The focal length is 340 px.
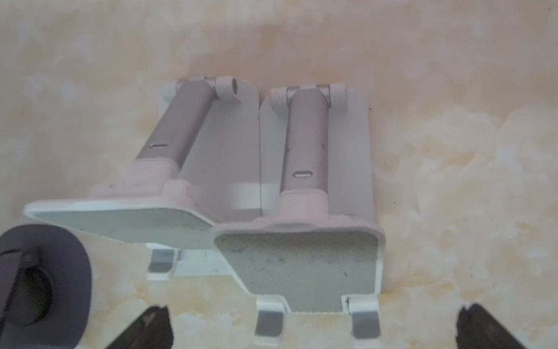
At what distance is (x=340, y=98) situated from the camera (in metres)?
0.199

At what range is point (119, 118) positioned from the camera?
0.239 metres

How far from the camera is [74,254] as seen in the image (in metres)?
0.243

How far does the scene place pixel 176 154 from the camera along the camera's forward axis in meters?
0.155

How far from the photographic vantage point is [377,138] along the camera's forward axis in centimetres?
20.3

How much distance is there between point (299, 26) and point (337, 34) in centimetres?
2.5

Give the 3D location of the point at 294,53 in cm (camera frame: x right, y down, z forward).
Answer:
(1.1, -7.4, 21.4)

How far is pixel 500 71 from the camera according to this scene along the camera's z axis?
188 mm

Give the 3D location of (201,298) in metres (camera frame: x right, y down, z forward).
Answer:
(-0.046, 0.069, 0.225)

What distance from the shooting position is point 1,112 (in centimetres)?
25.9

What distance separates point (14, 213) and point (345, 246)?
0.239 meters

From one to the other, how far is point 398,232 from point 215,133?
0.126 metres

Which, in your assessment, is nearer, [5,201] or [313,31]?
[313,31]

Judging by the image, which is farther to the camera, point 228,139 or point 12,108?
point 12,108

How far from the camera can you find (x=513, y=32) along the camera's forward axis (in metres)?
0.186

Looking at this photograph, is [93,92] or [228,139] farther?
[93,92]

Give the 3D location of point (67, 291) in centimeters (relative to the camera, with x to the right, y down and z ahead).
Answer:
(-13.4, 6.8, 24.3)

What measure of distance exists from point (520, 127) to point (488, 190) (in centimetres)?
4.0

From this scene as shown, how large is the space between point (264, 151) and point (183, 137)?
6.4 centimetres

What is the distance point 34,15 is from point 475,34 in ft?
1.007

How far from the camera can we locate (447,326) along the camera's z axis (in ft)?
0.635
